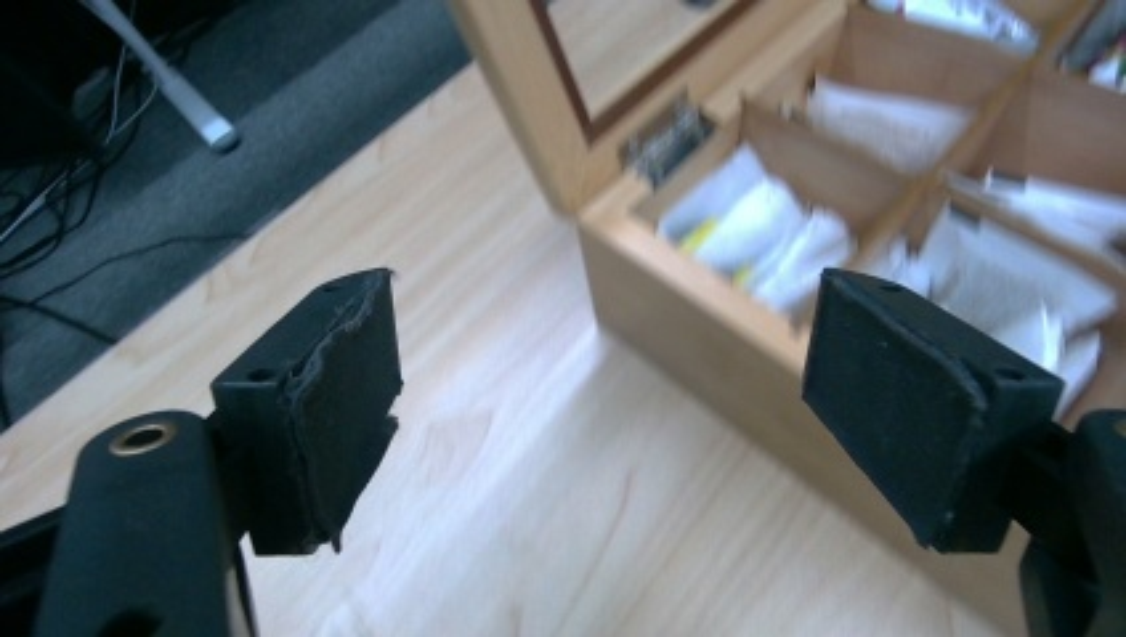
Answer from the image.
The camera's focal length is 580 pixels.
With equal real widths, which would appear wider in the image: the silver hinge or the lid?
the silver hinge

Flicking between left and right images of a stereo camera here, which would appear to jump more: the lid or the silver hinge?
the silver hinge

